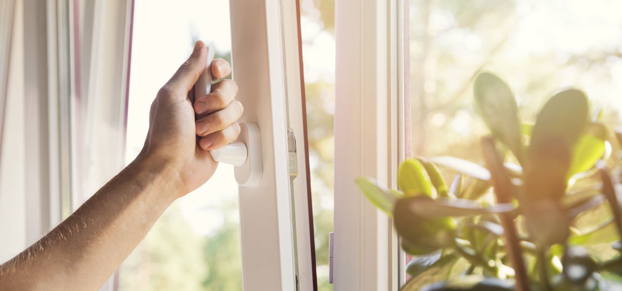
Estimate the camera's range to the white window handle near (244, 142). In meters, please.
0.539 meters

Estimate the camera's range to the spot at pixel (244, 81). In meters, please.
0.554 meters

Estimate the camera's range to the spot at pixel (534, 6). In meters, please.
0.472 meters

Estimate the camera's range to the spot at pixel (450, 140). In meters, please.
0.527 meters

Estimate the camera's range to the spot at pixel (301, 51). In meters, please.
0.591 meters

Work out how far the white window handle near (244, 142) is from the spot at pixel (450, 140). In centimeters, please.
21.8 centimeters

